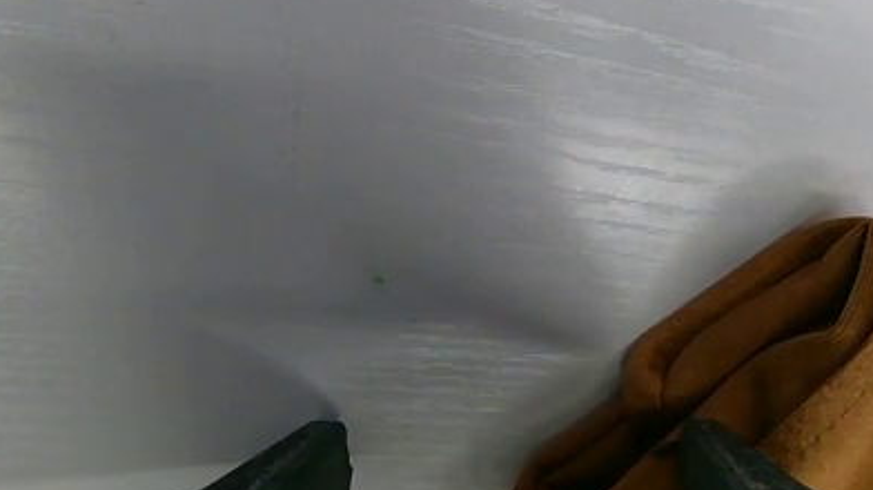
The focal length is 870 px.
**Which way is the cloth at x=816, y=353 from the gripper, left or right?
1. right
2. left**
1

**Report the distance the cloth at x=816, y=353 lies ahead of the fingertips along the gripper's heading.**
1.0 centimetres

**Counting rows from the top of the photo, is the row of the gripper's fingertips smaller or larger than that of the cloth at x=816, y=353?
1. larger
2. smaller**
1

